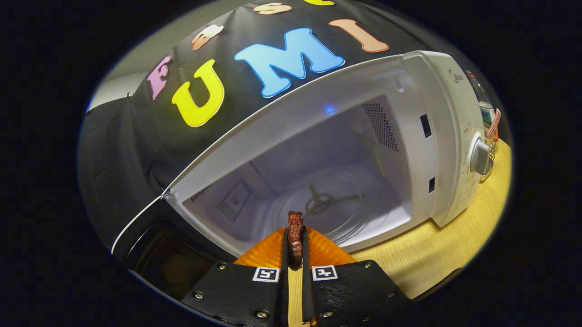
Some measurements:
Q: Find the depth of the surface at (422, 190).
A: 4.3 in.
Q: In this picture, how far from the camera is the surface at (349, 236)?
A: 7.0 in.
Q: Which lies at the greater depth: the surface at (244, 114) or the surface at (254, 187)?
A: The surface at (244, 114).
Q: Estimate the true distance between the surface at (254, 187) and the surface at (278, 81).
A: 16.6 in.
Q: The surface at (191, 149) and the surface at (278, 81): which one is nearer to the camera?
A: The surface at (278, 81).
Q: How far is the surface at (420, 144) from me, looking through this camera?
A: 3.4 in.
